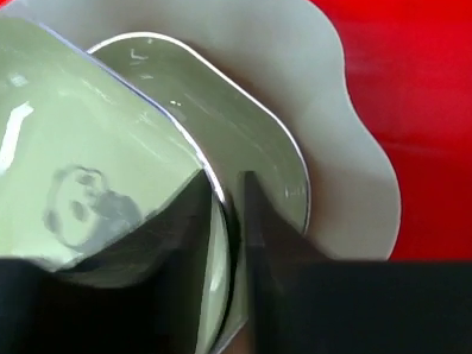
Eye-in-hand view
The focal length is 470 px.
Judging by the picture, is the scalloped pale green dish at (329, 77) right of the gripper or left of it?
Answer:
right
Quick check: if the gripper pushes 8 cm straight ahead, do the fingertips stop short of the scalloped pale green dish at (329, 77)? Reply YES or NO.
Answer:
NO
